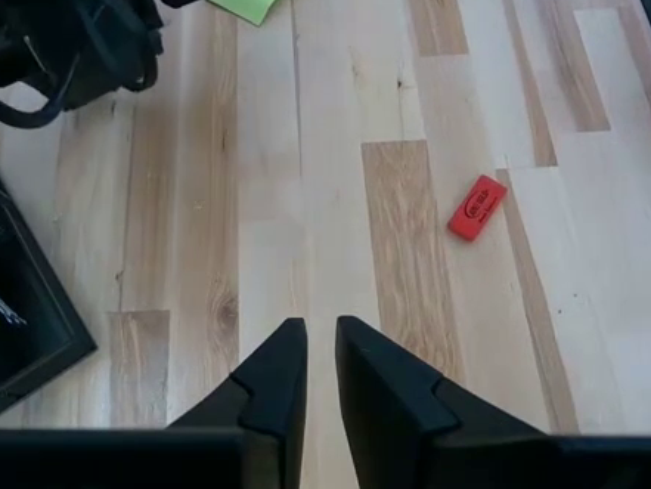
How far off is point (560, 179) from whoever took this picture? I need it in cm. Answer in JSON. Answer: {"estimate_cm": 34.2}
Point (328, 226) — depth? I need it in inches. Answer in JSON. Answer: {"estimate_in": 12.6}
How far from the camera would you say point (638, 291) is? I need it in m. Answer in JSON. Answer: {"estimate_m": 0.315}
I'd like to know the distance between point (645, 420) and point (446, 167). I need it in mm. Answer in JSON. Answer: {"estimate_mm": 191}
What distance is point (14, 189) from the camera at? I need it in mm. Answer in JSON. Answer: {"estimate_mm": 316}
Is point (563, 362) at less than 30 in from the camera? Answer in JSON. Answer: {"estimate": true}
